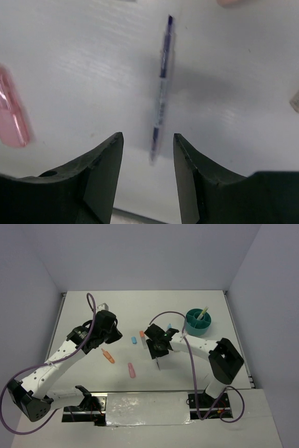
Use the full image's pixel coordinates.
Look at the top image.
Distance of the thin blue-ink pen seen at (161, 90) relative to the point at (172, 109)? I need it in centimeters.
2 cm

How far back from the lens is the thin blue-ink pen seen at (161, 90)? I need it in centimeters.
17 cm

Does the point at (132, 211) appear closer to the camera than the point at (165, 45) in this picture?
no

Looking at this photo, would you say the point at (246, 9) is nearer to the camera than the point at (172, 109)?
yes

